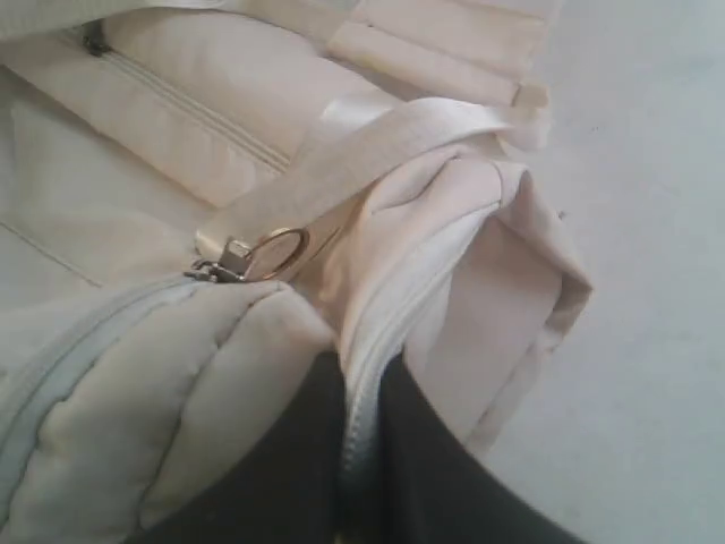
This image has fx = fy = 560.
> camera distance: the spot at x=610, y=167 less than the spot at x=697, y=473?
no
> camera distance: the spot at x=321, y=439 less than the spot at x=619, y=363?
yes
> Along the viewing direction, how far away is the spot at x=646, y=214? Reply in plain English.
The spot at x=646, y=214 appears at a camera distance of 288 millimeters.
> Where along the depth axis is the spot at x=672, y=421, counting from the camera? Reply in plain English.
The spot at x=672, y=421 appears at a camera distance of 265 millimeters.
> What's the depth to the spot at x=582, y=421? Reply in plain English.
The spot at x=582, y=421 appears at a camera distance of 273 millimeters.
